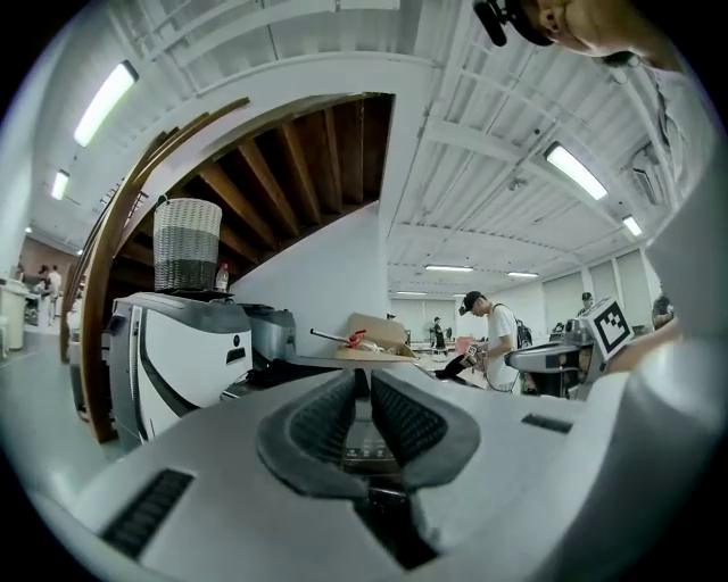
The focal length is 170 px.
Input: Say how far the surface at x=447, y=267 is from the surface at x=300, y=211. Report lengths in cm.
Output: 365 centimeters
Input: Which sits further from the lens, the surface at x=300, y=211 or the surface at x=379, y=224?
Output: The surface at x=379, y=224
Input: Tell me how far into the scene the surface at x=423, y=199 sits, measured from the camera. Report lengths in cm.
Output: 210 centimeters
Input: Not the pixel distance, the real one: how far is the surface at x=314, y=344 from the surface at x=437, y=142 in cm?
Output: 237 centimeters
